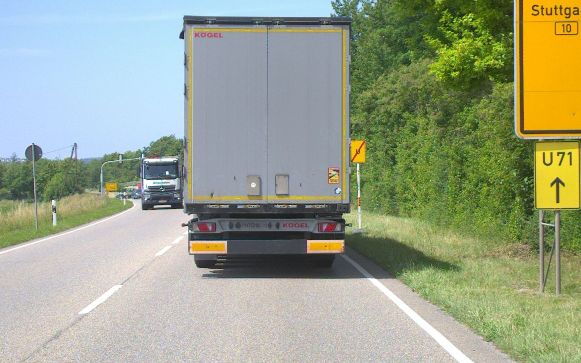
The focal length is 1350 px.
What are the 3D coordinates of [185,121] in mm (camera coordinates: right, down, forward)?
(-1541, -879, 19817)

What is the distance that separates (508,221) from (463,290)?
463 inches

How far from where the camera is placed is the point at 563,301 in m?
16.2

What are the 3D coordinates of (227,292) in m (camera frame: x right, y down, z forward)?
(-0.86, 1.50, 18.27)

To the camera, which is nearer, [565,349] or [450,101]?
[565,349]

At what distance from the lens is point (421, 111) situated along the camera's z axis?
47652 millimetres

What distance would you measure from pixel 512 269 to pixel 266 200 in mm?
5018

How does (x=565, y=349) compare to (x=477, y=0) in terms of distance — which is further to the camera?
(x=477, y=0)

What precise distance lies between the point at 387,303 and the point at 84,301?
3.84 m

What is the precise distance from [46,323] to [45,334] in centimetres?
106

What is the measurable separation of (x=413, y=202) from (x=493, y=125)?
1206cm

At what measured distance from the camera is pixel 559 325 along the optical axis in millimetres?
13580

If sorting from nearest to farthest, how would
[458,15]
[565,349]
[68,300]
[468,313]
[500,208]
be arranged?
1. [565,349]
2. [468,313]
3. [68,300]
4. [500,208]
5. [458,15]

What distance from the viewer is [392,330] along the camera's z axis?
1373 centimetres

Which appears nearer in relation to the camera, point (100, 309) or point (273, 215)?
point (100, 309)

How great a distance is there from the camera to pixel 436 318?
49.7 ft

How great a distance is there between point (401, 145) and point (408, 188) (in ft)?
9.30

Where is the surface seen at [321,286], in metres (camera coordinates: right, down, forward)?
(0.45, 1.51, 19.42)

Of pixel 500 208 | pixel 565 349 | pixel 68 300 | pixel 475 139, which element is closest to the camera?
pixel 565 349

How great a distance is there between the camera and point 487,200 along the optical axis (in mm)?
33902

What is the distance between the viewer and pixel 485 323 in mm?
14171

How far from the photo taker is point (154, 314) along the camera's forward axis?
15.1m

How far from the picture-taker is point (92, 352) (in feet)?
39.1
